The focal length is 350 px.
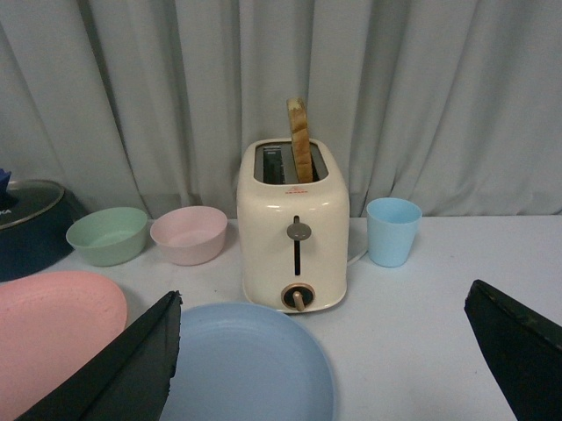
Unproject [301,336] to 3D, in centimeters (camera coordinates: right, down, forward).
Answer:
(2.2, 13.3, 38.2)

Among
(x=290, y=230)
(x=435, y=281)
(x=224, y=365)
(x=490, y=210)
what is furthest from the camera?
(x=490, y=210)

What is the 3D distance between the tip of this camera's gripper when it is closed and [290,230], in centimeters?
24.7

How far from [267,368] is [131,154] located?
394 mm

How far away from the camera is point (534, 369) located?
75mm

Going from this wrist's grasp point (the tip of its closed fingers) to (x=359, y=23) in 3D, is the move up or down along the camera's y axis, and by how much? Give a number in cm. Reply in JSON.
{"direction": "up", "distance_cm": 25.9}

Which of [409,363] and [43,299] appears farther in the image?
[43,299]

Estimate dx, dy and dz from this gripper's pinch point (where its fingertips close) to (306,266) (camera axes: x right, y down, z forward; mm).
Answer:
(20, 34, 286)

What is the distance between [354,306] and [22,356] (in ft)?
1.28

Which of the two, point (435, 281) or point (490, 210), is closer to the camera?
point (435, 281)

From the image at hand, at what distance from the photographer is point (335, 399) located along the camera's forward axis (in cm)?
31.2

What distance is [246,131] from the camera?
517 millimetres

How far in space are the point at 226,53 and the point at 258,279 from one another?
0.977ft

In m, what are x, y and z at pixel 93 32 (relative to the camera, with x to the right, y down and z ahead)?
(-0.257, -0.249, 0.474)

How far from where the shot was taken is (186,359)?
0.38 m

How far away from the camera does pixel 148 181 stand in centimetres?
58.7

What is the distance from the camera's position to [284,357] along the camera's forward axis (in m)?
0.38

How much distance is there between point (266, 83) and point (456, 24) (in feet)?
0.82

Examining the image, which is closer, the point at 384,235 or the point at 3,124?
the point at 384,235

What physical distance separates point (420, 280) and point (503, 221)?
245 millimetres

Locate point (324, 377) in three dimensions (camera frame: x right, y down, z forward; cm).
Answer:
(4.2, 15.9, 33.9)

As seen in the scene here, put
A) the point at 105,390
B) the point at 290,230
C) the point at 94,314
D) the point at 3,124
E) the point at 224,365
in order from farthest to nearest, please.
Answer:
the point at 3,124
the point at 94,314
the point at 224,365
the point at 290,230
the point at 105,390

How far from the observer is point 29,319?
0.43m

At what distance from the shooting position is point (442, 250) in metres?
0.54

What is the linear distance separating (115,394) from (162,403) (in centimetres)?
2.2

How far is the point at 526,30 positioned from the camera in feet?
1.47

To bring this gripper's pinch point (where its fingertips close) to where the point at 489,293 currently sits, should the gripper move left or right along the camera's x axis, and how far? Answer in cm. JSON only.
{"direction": "right", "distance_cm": 4.5}
